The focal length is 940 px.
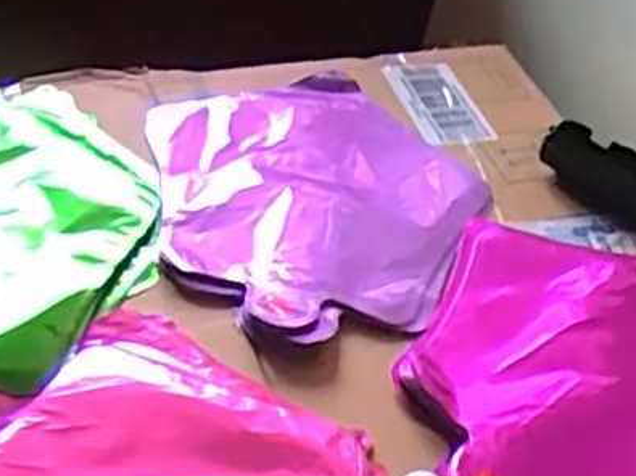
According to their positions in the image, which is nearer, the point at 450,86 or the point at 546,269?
the point at 546,269

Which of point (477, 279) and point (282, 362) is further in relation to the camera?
point (477, 279)

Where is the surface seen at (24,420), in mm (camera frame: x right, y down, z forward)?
(-159, 99, 502)

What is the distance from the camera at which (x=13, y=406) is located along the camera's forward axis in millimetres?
507

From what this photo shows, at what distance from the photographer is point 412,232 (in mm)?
657

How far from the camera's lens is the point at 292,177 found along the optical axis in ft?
2.196

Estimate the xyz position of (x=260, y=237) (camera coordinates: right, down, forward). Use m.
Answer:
(-0.038, -0.001, 0.610)

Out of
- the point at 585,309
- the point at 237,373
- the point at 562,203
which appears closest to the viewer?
the point at 237,373

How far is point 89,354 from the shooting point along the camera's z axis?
0.542 meters

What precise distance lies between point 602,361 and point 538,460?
9.6cm

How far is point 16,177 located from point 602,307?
399mm

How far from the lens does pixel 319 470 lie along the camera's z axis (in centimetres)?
50.3

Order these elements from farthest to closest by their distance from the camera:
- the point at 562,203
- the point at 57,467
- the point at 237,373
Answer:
the point at 562,203 > the point at 237,373 > the point at 57,467

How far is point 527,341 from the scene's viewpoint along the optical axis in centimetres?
58.7

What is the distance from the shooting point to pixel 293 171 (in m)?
0.672

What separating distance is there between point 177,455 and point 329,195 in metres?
0.241

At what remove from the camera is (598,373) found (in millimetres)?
582

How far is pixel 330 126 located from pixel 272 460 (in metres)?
0.306

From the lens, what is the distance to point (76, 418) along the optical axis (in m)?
0.507

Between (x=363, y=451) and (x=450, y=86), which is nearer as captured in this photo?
(x=363, y=451)

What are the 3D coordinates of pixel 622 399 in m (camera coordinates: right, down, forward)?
(0.182, 0.097, 0.572)

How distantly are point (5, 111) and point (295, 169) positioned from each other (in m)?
0.221

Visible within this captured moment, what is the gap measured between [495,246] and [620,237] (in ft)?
0.350
